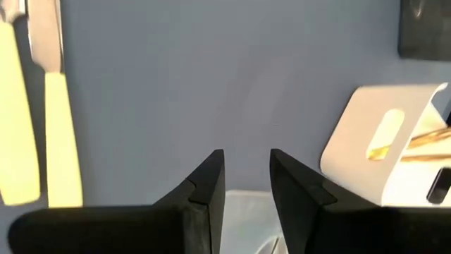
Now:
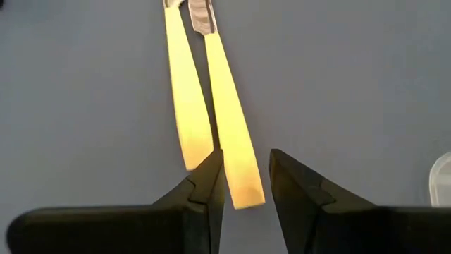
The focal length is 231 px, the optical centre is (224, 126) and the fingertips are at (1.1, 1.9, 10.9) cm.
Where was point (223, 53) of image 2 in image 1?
[65, 98]
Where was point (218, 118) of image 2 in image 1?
[49, 160]
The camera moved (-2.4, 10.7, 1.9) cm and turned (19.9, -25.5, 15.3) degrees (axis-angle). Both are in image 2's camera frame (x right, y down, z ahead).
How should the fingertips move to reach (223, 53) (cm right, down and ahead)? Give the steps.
Same point in image 1: (65, 98)
Lens distortion: small
With the camera's turn undone = (65, 98) rotated by (-19.9, 25.5, -15.3) degrees = (192, 203)
Shift in y = 203 - 53 = 150 px
Pixels from centre = 203 - 126 = 77 px
Depth = (focal length * move down - pixels from centre * move ahead) / shift = (231 * 10.7 - 77 * 1.9) / 150 = (2471.7 - 146.3) / 150 = 2325.4 / 150 = 15.5 cm
Right of the camera = (x - centre x) * depth / focal length = (223 - 224) * 15.5 / 231 = -0.1 cm
Down from the camera = (y - centre y) * depth / focal length = (53 - 126) * 15.5 / 231 = -4.9 cm
From the fingertips = (right, down, depth) - fingertips = (-0.1, -4.9, 15.5) - (1.1, 1.9, 10.9) = (-1.2, -6.8, 4.6) cm
If I closed now, would that point be between the fingertips? no
